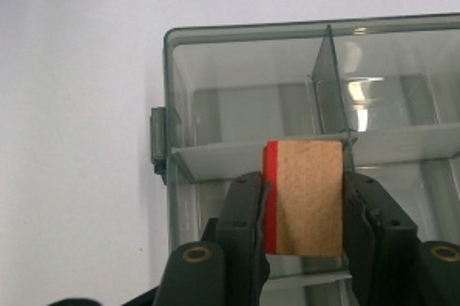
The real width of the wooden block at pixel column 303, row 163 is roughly 0.02 meters.
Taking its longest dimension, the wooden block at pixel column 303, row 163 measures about 0.03 meters.
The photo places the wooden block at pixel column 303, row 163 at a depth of 0.09 meters.
